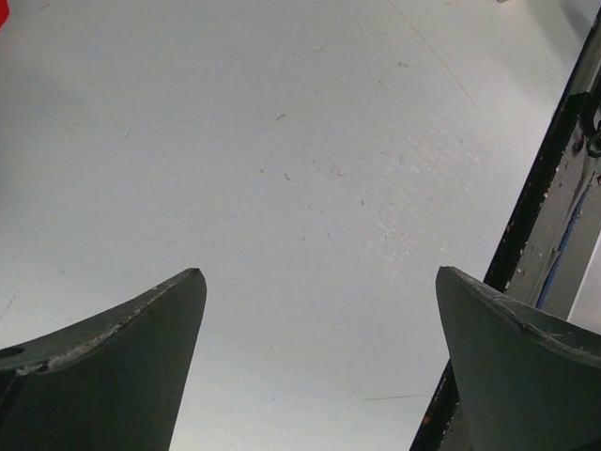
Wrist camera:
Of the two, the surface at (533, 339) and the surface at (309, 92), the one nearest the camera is the surface at (533, 339).
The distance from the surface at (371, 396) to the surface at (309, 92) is 9.1 in.
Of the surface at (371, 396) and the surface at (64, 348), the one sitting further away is the surface at (371, 396).
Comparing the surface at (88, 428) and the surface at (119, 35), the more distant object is the surface at (119, 35).
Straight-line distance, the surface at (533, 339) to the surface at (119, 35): 8.8 in.
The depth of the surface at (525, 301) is 15.5 in.
